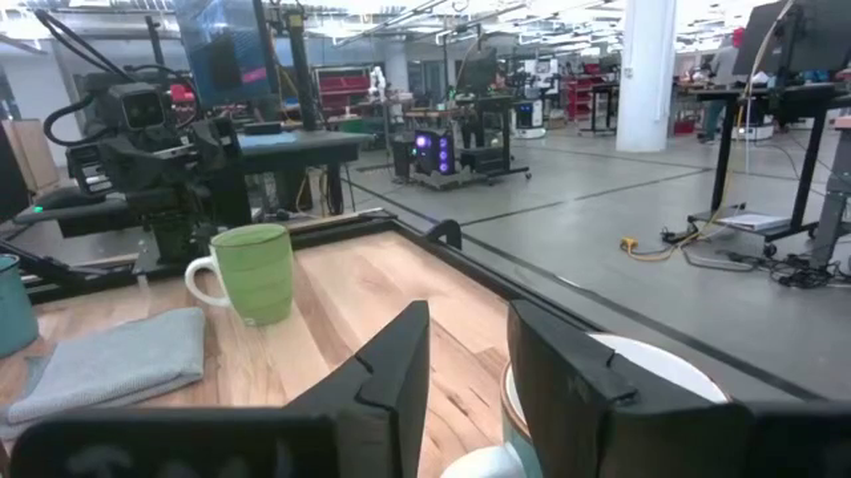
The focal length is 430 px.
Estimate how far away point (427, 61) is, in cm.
551.5
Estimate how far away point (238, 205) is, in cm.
103.0
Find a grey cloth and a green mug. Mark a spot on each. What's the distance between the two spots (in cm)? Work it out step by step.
Grey cloth: pixel (113, 367), depth ≈ 41.2 cm
Green mug: pixel (249, 260), depth ≈ 46.8 cm
Difference in the image plane ≈ 14.8 cm
Depth difference = 46.8 − 41.2 = 5.6 cm
Distance = √(difference in the image plane² + depth difference²) = √(14.8² + 5.6²) = 15.8 cm
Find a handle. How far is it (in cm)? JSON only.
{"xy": [205, 263], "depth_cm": 48.3}
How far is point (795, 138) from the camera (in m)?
4.950
